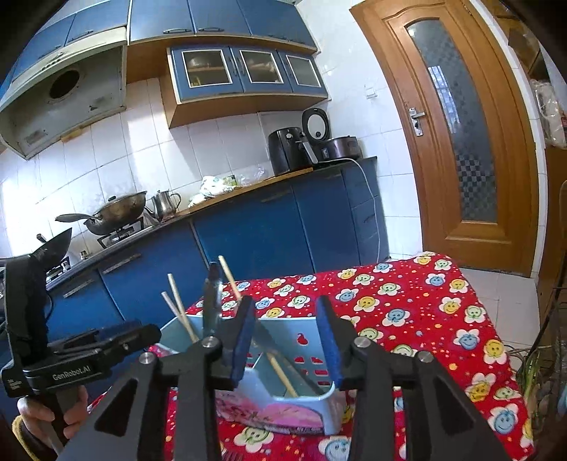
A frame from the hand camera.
**Question:** How far away does pixel [310, 82] sit from the point where this was shot?
**Answer:** I'd estimate 1209 mm.

**Question:** please estimate depth for the holder at [284, 418]
**Answer:** Around 148 mm.

**Question:** I'd like the distance from the camera to pixel [249, 71].
**Answer:** It's 945 mm away.

